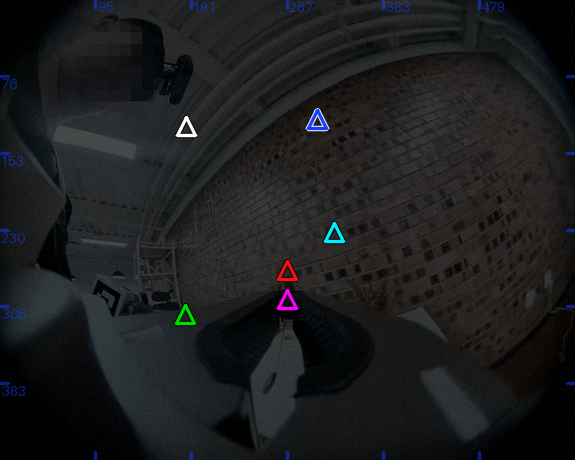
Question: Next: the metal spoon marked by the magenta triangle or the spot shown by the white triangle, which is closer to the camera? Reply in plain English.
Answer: The metal spoon marked by the magenta triangle is in front.

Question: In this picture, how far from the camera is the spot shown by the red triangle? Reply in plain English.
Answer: 32.0 inches from the camera.

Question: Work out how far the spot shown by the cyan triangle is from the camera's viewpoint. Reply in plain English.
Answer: That's 27.5 inches.

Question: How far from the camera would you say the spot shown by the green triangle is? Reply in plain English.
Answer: About 2.1 inches.

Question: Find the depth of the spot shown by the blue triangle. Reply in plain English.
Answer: 32.7 inches or so.

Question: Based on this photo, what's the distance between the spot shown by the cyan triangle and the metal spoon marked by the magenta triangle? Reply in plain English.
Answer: Around 25.5 inches, point to point.

